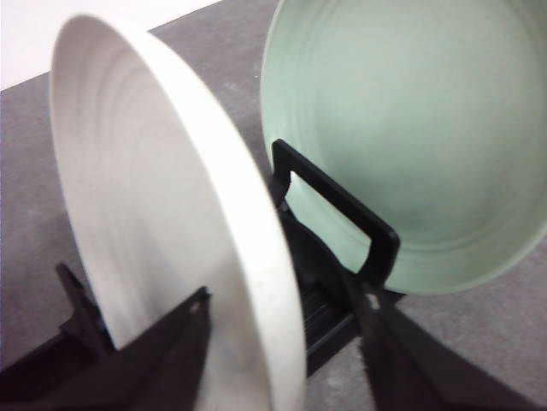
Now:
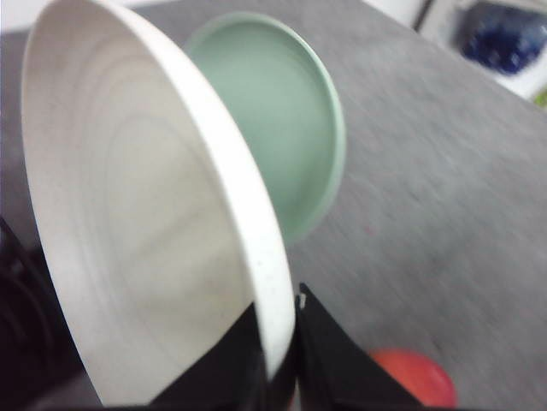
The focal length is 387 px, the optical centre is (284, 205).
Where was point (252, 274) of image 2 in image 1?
moved
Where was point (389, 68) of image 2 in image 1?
out of view
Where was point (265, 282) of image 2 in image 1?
moved
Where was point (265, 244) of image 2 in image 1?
moved
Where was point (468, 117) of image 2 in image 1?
out of view
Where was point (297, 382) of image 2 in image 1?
on the gripper
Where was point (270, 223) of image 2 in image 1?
moved
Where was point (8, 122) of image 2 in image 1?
hidden
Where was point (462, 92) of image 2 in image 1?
out of view
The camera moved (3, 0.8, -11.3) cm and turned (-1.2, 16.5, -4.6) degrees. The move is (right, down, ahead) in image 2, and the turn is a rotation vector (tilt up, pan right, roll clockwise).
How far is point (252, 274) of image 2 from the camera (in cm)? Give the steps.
In image 1: it moved, so can't triangulate
Estimated depth: about 8.4 cm
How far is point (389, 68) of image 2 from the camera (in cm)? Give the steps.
In image 1: out of view, so can't triangulate
Estimated depth: about 67.8 cm
